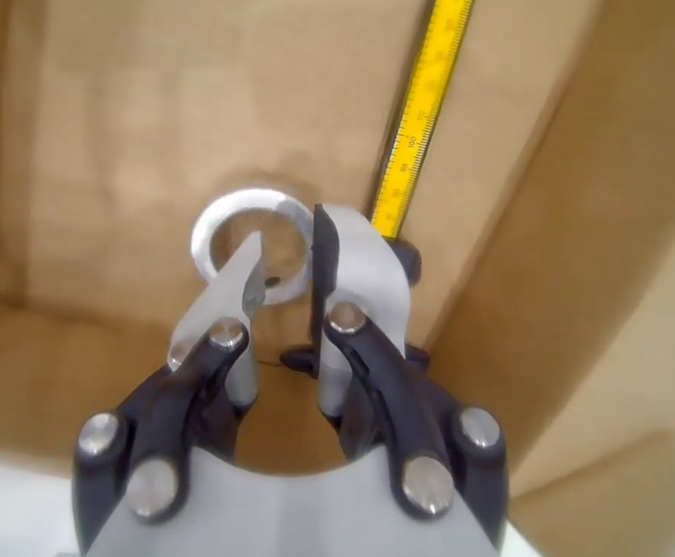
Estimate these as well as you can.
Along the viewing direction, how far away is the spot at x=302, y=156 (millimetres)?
136 millimetres.
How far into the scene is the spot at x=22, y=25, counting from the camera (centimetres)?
9.6 centimetres.
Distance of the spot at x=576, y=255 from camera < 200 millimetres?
Yes.
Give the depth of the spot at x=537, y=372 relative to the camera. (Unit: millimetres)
137 millimetres.
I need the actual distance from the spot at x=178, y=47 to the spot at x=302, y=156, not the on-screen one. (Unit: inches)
2.2 inches.
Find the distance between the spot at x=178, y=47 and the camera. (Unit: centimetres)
11.0 centimetres.
